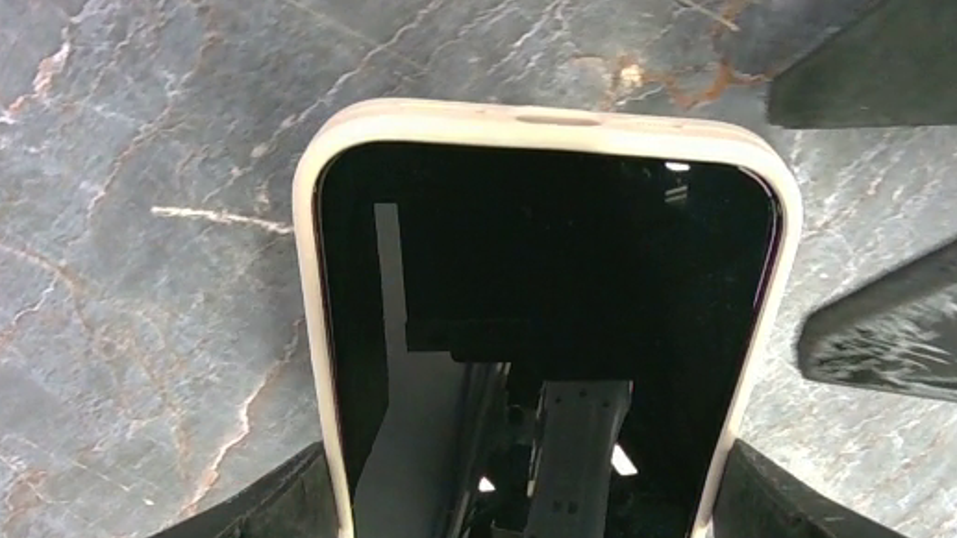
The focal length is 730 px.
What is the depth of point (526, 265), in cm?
11.3
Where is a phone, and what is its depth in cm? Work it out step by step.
Pixel: (546, 344)
Edge pixels: (315, 392), (738, 423)
Span in the image = √((738 - 315)² + (423 - 392)²) = 424 px
True span ≈ 7.4 cm
Distance from the camera = focal length · true span / span in the image = 730 · 7.4 / 424 = 12.7 cm
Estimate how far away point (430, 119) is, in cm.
9.8
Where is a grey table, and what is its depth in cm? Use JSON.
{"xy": [102, 196], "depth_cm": 16.3}
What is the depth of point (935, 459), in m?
0.24
